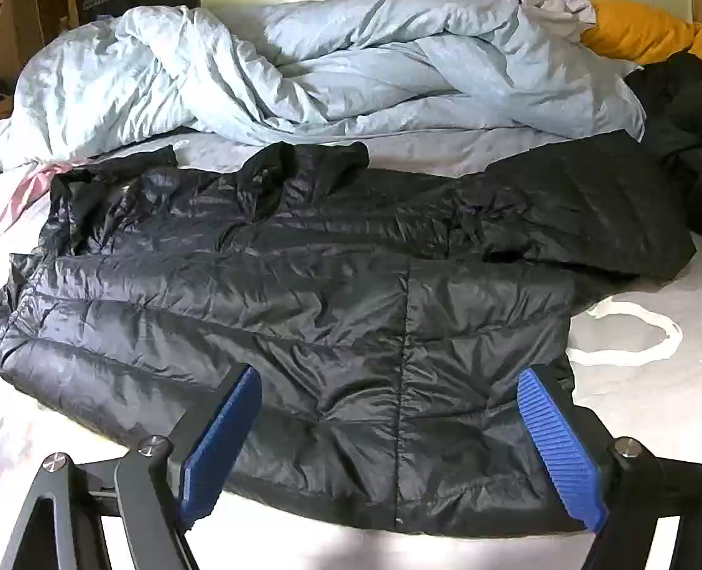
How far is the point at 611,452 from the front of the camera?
6.5cm

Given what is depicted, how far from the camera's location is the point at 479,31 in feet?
1.639

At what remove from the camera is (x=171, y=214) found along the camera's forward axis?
0.457 m

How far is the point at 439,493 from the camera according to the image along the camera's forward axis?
15.6 centimetres

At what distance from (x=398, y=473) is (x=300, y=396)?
2.66 inches

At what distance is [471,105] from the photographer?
1.941 ft

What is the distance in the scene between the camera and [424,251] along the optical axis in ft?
1.048

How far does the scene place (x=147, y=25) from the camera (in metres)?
0.610

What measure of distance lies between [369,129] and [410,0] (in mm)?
250

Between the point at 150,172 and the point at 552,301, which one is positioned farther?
the point at 150,172

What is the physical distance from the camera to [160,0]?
0.807m

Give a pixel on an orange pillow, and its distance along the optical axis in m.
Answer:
[659,32], 0.486 m

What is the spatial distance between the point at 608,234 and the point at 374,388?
0.215m

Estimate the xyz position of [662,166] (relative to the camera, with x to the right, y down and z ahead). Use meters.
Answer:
(0.409, -0.153, 0.361)

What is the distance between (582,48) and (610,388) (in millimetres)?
706

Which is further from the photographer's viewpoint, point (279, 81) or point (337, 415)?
point (279, 81)

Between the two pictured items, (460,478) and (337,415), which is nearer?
(460,478)

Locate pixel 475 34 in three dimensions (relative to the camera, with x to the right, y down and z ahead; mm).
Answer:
(199, -417, 509)
